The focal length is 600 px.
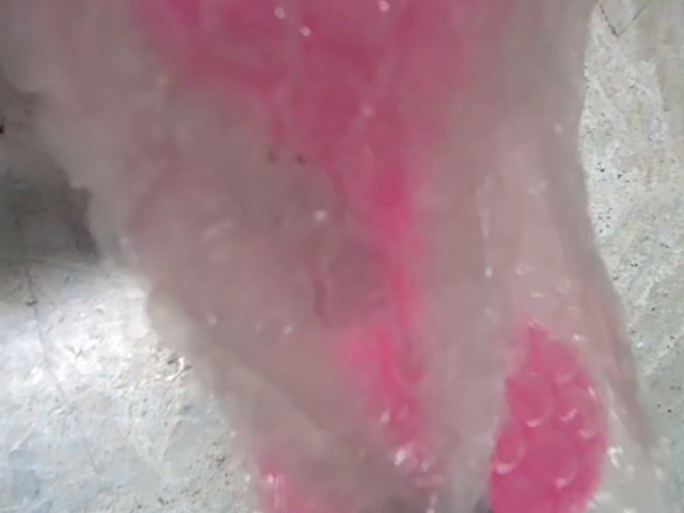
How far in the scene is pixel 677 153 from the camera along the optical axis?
193 millimetres

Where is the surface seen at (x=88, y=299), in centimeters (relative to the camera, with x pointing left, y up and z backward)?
(5.2, -0.7, -14.0)

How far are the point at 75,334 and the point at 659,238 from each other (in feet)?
0.598

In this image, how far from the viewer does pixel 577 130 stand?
173 millimetres

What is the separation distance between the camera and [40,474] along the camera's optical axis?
5.93 inches

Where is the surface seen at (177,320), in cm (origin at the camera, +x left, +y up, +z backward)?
(3.5, -1.2, -14.3)

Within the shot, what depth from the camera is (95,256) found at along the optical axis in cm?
13.7

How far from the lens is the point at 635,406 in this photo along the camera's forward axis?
0.760ft

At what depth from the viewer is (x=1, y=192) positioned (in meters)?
0.126

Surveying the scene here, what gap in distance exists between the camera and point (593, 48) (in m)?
0.164

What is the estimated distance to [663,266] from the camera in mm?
211

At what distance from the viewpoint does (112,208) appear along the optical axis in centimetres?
12.7

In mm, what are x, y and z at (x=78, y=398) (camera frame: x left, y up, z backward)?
(56, -28, -147)
